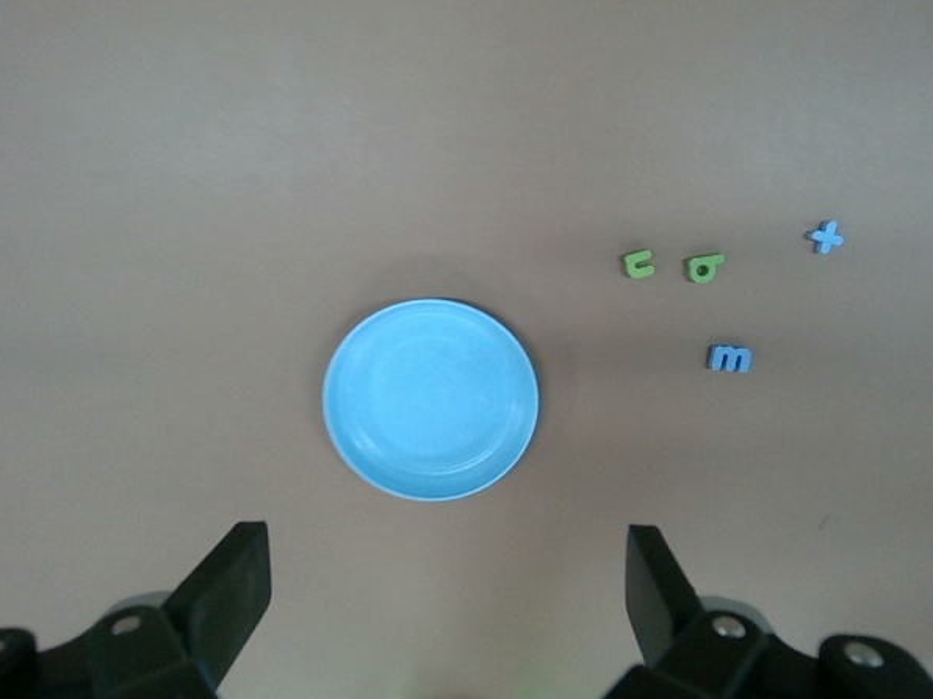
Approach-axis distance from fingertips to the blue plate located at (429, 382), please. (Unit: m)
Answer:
0.418 metres
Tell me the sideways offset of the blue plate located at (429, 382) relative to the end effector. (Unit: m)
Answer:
left 0.044 metres
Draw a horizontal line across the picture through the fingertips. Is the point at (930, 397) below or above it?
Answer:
above
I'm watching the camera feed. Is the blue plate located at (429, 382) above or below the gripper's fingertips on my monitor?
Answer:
above
